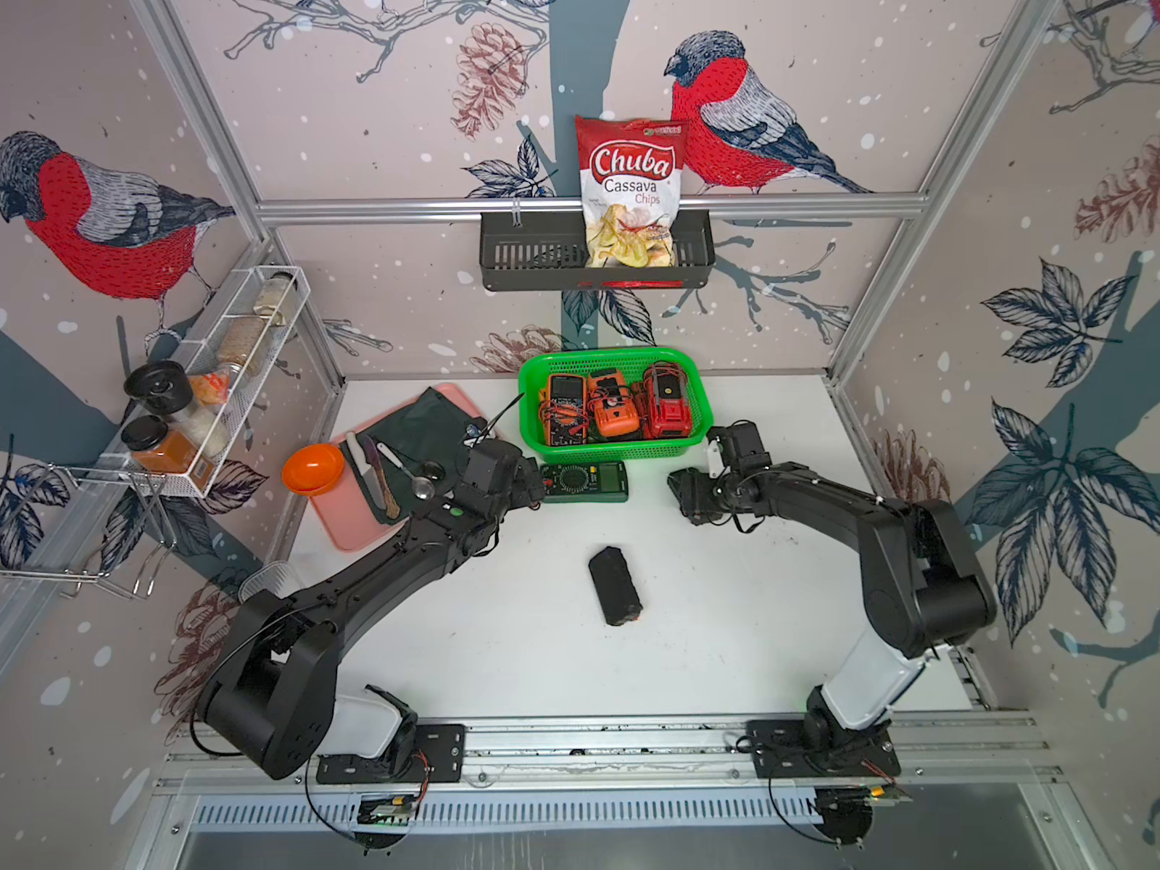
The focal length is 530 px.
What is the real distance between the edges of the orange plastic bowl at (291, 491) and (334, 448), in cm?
10.9
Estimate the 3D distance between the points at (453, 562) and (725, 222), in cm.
81.6
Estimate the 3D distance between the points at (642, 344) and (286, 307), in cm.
73.6
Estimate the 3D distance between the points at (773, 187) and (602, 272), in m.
0.367
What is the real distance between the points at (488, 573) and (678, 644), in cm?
33.8
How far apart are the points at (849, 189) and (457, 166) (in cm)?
70.7
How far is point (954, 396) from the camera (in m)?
0.915
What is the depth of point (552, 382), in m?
1.077
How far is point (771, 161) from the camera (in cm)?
91.9
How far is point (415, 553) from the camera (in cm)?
55.5
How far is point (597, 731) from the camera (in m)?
0.775
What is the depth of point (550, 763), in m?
0.744
